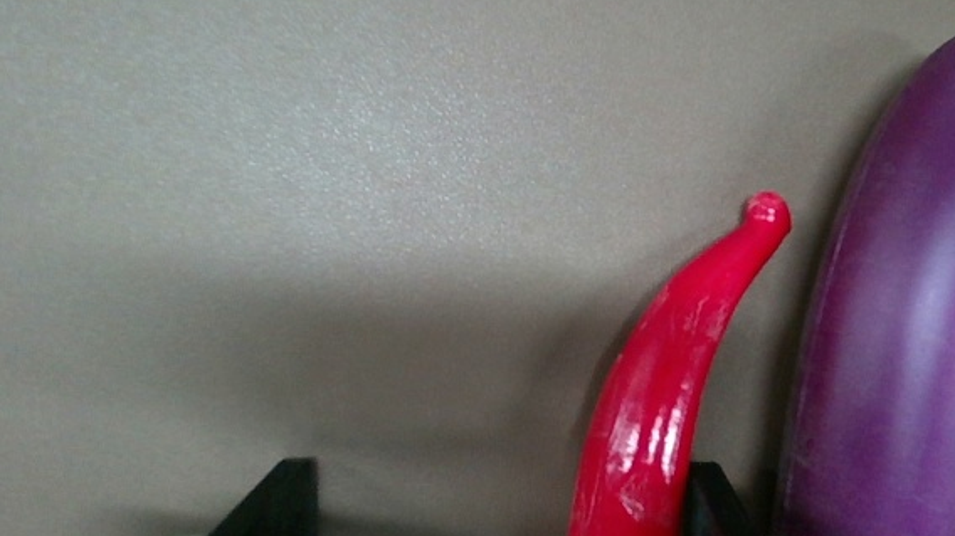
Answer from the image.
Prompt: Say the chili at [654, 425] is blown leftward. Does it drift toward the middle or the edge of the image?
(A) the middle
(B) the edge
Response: (A) the middle

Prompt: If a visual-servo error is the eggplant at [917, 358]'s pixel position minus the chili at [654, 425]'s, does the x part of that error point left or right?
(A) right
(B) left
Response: (A) right

